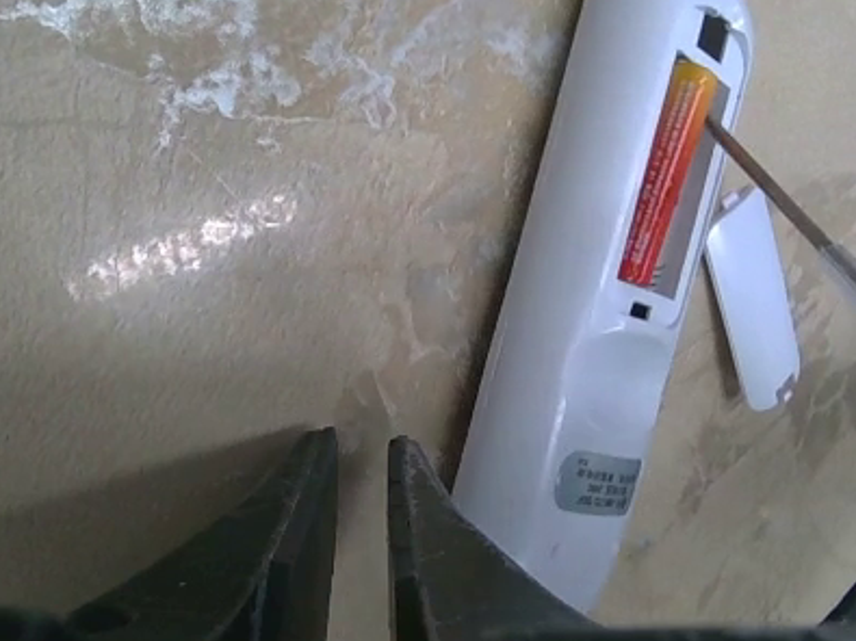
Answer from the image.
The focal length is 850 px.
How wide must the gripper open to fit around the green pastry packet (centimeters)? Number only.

not visible

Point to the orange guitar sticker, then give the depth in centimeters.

can't see any orange guitar sticker

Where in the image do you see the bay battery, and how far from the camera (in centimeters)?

column 668, row 176, 16.3 centimetres

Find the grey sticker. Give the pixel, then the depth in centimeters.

column 599, row 479, 16.9 centimetres

